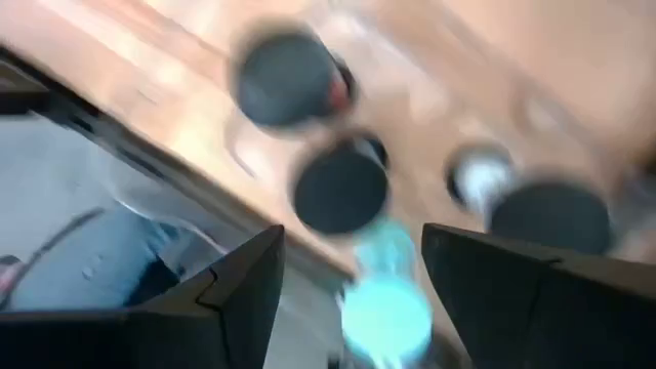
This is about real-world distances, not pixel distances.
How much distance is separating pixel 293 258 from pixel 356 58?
16.4cm

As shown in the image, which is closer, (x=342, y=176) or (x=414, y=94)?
(x=342, y=176)

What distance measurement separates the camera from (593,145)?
0.725 ft

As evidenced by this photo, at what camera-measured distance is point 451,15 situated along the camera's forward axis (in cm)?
21.8

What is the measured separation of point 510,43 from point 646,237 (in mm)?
155

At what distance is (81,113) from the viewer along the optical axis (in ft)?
0.919

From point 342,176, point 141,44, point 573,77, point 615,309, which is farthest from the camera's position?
point 141,44

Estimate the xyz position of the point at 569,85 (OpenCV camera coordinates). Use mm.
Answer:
(159, -64, 216)

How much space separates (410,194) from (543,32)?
135mm

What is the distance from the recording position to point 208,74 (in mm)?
256

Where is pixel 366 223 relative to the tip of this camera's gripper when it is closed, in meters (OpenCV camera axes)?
(0.007, 0.000, 0.042)

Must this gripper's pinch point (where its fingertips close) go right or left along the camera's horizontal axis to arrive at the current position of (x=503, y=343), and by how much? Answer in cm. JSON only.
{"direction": "right", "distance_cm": 2.5}

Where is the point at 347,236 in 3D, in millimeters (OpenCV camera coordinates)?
(10, 24, 153)

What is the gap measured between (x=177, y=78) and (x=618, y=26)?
30.3 cm

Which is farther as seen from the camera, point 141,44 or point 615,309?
point 141,44

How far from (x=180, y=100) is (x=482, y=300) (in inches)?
10.27

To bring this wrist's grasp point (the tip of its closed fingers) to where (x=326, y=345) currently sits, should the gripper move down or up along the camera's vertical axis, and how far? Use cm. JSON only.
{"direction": "down", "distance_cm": 12.6}

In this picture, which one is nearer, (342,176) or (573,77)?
(342,176)

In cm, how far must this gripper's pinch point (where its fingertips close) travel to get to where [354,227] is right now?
4.2

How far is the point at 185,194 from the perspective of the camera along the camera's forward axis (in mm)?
280

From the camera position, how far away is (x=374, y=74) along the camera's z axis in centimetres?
23.5

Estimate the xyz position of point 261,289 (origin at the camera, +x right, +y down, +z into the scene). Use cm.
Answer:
(-1.6, 2.6, 8.0)

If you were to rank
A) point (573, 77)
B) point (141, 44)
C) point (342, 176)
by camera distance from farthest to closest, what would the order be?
1. point (141, 44)
2. point (573, 77)
3. point (342, 176)

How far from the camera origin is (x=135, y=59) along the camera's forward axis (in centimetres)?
26.4

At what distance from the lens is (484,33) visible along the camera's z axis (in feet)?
0.713

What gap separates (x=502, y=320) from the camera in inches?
2.63

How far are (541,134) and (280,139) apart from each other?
0.186 meters
